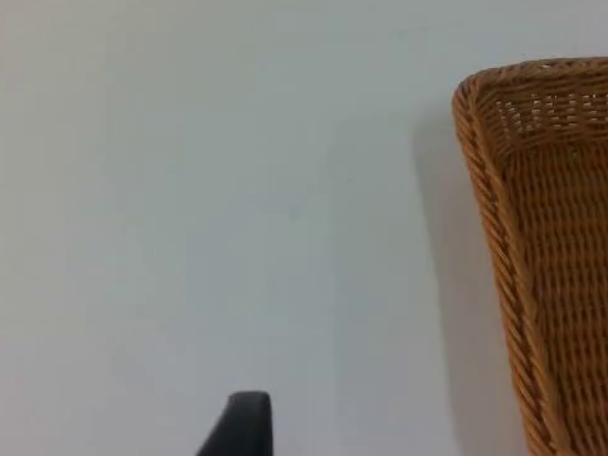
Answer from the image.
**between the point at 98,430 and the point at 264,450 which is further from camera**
point at 98,430

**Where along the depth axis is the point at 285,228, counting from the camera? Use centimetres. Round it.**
52

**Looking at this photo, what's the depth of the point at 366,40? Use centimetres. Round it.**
66

